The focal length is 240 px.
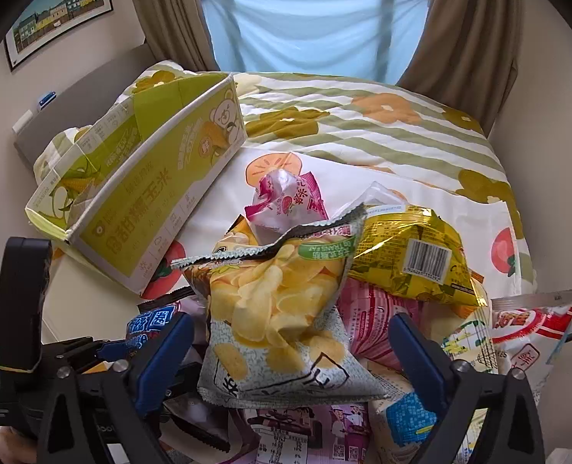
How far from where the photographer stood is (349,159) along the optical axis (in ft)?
1.928

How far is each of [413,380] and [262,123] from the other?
0.795 m

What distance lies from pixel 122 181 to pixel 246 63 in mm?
1511

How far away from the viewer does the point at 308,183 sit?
0.252m

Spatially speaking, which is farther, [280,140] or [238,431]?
[280,140]

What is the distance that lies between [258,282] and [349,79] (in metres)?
1.113

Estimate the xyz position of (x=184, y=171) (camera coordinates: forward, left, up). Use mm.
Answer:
(246, 115, 70)

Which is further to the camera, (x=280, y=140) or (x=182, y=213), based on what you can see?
(x=280, y=140)

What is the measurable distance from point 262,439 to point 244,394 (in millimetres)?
40

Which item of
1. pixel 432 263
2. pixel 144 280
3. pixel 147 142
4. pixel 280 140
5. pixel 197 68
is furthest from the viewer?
pixel 197 68

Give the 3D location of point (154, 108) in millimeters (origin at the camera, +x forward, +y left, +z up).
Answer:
(343, 240, 231)

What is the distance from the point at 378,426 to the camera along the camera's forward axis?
10.8cm

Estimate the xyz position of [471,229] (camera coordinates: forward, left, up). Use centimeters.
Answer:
(24.3, -24.5, 0.8)

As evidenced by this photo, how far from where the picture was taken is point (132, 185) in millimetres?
178

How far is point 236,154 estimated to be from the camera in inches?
13.94

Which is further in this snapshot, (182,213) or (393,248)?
(182,213)

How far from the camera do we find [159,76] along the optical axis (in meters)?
0.967

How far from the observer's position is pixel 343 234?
106 mm

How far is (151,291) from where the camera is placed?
9.06 inches

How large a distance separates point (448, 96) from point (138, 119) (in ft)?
4.289

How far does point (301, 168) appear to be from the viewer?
320 millimetres

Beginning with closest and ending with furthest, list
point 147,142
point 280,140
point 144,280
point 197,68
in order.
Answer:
point 147,142
point 144,280
point 280,140
point 197,68

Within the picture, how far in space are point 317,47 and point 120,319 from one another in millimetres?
1484
